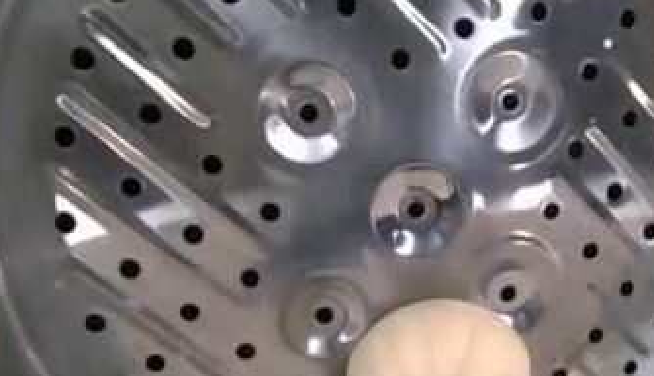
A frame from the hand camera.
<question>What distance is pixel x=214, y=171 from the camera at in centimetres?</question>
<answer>22.5</answer>
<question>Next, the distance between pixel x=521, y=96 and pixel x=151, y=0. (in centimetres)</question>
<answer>12.7</answer>
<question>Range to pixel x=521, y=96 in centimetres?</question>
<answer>23.2</answer>
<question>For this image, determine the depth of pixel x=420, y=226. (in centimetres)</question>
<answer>23.7</answer>
